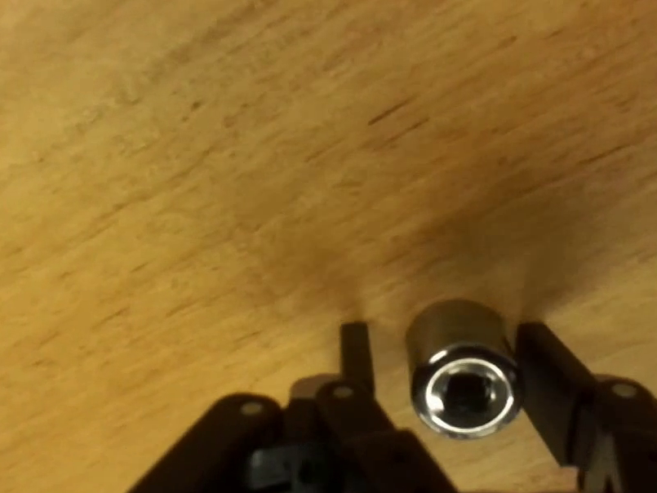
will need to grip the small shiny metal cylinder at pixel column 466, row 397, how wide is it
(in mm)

Maybe 25 millimeters.

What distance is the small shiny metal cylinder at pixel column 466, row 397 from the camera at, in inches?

Approximately 6 inches.

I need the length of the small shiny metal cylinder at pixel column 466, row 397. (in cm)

Maybe 4 centimeters.

